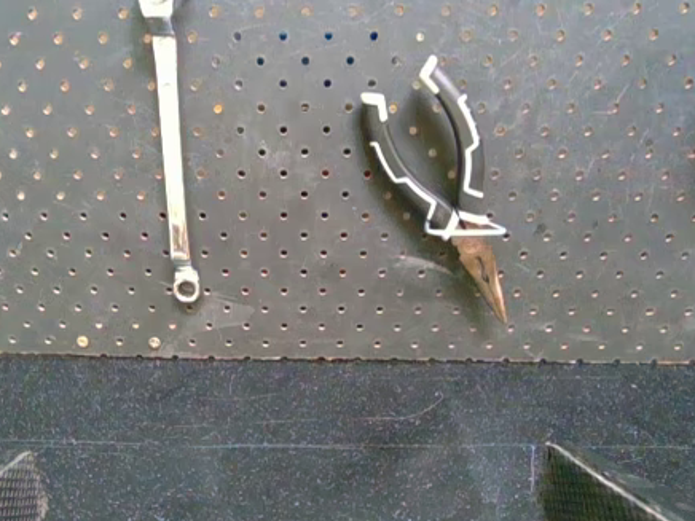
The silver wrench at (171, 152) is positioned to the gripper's left.
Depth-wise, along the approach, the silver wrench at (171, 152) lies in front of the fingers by 24 cm.
